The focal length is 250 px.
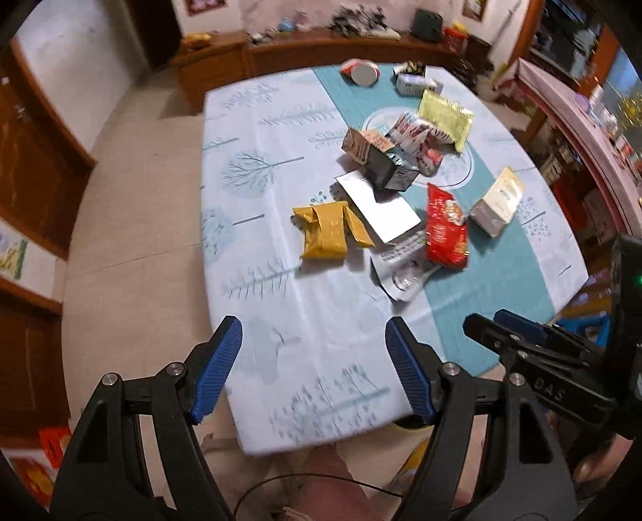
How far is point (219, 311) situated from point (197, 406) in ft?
0.75

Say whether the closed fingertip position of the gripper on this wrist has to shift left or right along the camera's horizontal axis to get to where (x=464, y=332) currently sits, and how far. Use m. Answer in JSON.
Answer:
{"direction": "right", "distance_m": 0.114}

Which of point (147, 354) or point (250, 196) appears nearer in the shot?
point (250, 196)

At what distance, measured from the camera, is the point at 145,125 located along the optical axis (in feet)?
4.98

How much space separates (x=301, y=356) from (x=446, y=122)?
47.5 cm

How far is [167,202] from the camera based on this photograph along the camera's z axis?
3.791ft

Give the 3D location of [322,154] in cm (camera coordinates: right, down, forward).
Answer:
(1.1, -15.6, 36.4)

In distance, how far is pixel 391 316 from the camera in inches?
10.53

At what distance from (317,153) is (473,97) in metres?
0.52

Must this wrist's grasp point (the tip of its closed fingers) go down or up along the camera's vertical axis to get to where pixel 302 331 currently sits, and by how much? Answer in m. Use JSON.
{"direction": "down", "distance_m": 0.052}

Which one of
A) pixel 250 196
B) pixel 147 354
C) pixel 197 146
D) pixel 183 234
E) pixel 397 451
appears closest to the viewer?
pixel 250 196

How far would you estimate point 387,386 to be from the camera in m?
0.23

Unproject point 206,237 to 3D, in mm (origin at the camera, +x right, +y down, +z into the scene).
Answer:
(-150, -23, 313)

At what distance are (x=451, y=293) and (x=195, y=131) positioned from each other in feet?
5.65

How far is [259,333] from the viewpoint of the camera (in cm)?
26.7

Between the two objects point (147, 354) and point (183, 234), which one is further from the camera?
point (183, 234)

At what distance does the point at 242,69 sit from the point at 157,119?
0.87m

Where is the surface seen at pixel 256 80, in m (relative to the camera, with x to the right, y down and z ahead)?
(-0.141, -0.416, 0.470)

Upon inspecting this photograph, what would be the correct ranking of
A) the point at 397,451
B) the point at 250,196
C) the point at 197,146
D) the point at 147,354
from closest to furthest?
the point at 250,196
the point at 397,451
the point at 147,354
the point at 197,146

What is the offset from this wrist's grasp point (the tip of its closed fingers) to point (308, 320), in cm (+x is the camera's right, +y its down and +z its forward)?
(-0.8, 4.0, 14.1)

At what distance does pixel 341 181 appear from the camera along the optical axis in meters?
0.32

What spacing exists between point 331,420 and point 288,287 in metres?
0.16

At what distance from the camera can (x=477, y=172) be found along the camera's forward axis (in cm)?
35.1

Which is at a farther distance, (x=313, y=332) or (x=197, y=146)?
(x=197, y=146)

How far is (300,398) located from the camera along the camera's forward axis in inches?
9.27

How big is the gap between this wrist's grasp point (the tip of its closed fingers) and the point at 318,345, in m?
0.14

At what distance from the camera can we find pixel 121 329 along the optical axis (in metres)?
0.89
